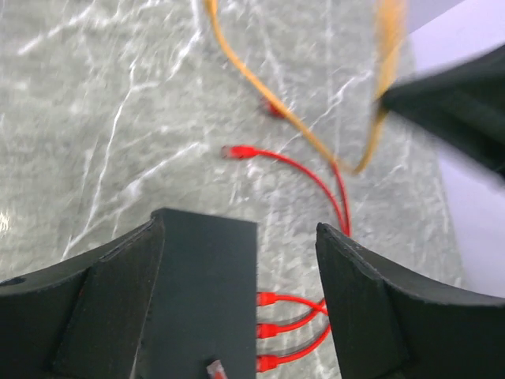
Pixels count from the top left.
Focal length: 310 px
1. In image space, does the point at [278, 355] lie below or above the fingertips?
In the photo, the point at [278, 355] is below the fingertips.
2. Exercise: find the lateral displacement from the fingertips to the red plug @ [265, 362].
1.9 centimeters right, more or less.
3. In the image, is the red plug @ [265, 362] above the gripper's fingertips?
No.
